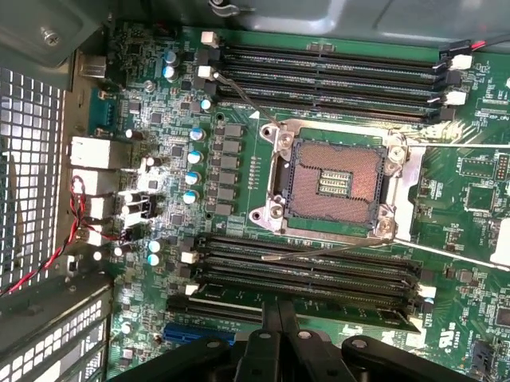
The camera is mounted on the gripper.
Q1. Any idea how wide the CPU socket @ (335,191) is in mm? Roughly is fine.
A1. 85 mm

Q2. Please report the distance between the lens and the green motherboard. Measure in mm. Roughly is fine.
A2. 197 mm

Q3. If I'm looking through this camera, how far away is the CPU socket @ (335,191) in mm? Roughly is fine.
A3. 202 mm

